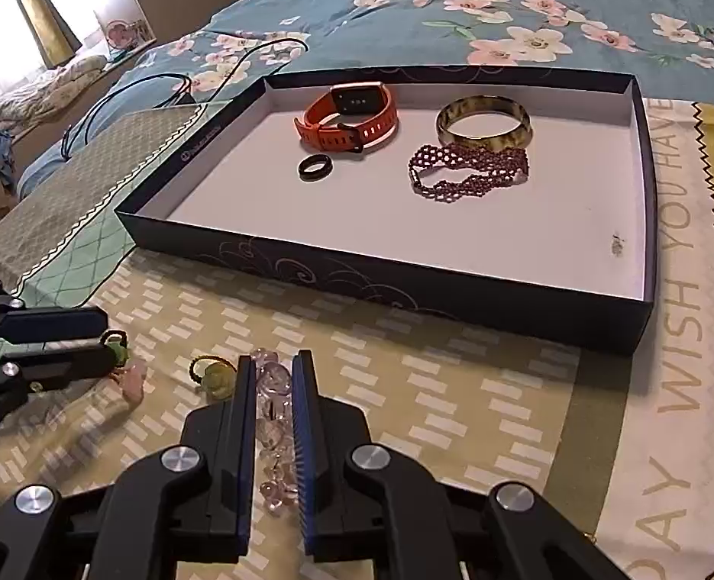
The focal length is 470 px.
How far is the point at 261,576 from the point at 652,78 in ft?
1.856

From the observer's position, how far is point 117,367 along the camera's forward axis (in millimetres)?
211

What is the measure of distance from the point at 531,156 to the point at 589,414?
16.1 cm

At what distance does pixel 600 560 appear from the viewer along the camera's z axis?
0.193 ft

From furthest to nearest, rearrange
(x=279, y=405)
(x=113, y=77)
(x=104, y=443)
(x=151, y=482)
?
(x=113, y=77) > (x=104, y=443) > (x=279, y=405) > (x=151, y=482)

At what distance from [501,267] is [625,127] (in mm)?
150

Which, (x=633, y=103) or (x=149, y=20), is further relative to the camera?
(x=149, y=20)

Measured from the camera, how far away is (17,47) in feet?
5.755

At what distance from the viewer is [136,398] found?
0.668 feet

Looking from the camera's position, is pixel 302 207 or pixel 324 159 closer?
pixel 302 207

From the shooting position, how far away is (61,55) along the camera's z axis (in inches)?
75.55

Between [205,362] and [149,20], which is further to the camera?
[149,20]

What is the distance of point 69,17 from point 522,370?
2837 millimetres

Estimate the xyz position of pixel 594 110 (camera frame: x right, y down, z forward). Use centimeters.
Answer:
(16.0, -11.1, 26.2)

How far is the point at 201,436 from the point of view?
0.089 m

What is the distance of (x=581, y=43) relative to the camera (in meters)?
0.490

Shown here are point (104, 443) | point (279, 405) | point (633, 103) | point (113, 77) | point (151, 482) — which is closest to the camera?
point (151, 482)

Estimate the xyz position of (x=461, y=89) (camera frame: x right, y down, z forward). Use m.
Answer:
(0.078, -0.137, 0.302)

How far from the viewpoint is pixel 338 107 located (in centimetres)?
33.4

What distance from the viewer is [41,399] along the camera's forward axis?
213mm

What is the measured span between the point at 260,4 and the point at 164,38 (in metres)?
1.407

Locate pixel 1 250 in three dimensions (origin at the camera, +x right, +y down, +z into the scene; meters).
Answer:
(-0.335, -0.032, 0.352)

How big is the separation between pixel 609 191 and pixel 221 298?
0.217 meters
